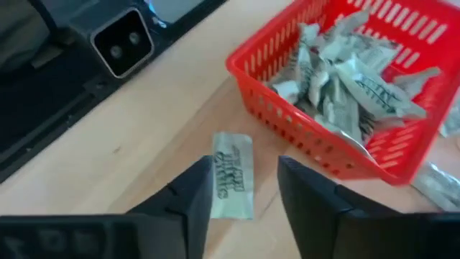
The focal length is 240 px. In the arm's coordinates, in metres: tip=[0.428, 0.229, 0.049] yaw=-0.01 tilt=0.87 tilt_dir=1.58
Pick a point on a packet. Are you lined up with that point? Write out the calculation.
Packet: at (232, 146)
Spot straight below the gripper: (246, 196)
Offset right in the image ≈ -0.008 m
Offset up in the image ≈ 0.036 m
Image right, in the arm's axes = (cos(yaw), sin(yaw)) = (cos(-0.01), sin(-0.01)) = (1.000, -0.010)
Image up, in the arm's axes = (-sin(yaw), cos(yaw)) = (0.010, 1.000)
Move = offset right × image right + offset up × image up = -0.008 × (1.000, -0.010) + 0.036 × (0.010, 1.000) = (-0.008, 0.036) m
New position = tip + move = (0.428, 0.229) + (-0.008, 0.036) = (0.420, 0.265) m
Distance to move = √((-0.008)² + 0.036²) = 0.037 m
Lined up (within 0.02 m)? 0.037 ≥ 0.02, so no
